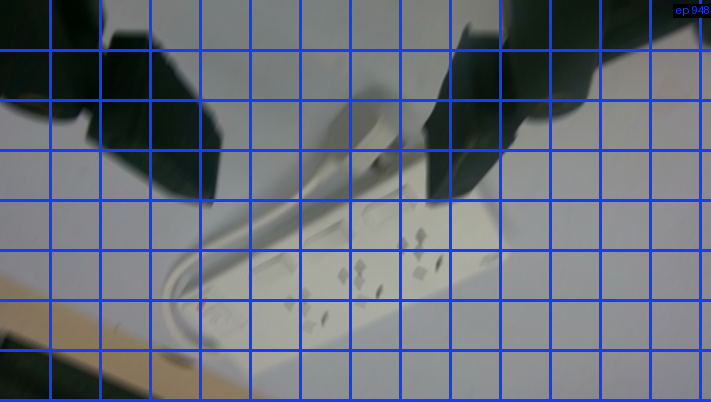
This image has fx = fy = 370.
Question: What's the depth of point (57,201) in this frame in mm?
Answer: ~250 millimetres

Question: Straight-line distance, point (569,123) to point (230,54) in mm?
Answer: ~202 millimetres

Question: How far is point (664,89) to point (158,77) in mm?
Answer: ~255 millimetres

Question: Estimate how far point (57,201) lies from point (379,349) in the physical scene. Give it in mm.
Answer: ~258 millimetres

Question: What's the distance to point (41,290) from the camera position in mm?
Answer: ~280 millimetres

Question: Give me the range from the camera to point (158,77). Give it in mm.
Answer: ~77 millimetres

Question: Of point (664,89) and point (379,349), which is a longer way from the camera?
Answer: point (379,349)

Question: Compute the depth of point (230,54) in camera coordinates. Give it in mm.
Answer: ~207 millimetres

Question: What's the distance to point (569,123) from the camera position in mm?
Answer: ~215 millimetres

